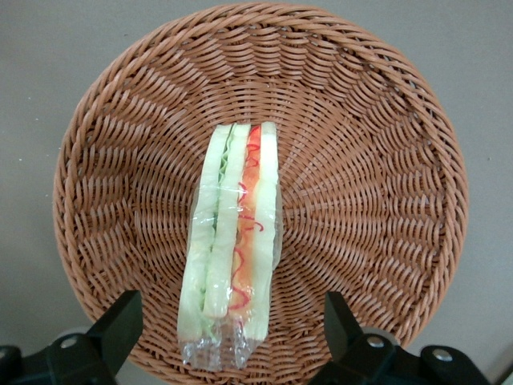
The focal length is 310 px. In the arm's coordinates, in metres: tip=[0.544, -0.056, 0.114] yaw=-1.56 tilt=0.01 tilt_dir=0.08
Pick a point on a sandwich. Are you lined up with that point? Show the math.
Sandwich: at (236, 232)
Spot straight below the gripper: (235, 296)
Gap right in the picture ≈ 0.000 m
Gap up in the picture ≈ 0.029 m
Picture right, in the arm's axes = (cos(yaw), sin(yaw)) = (cos(-1.56), sin(-1.56)) = (0.011, -1.000)
Picture up, in the arm's axes = (-sin(yaw), cos(yaw)) = (1.000, 0.011)
Move = gap right · picture right + gap up · picture up = 0.000 · (0.011, -1.000) + 0.029 · (1.000, 0.011) = (0.029, 0.000) m
New position = tip + move = (0.544, -0.056) + (0.029, 0.000) = (0.573, -0.056) m
Length of the move = √(0.029² + 0.000²) = 0.029 m
Lined up (within 0.02 m)? 0.029 ≥ 0.02, so no
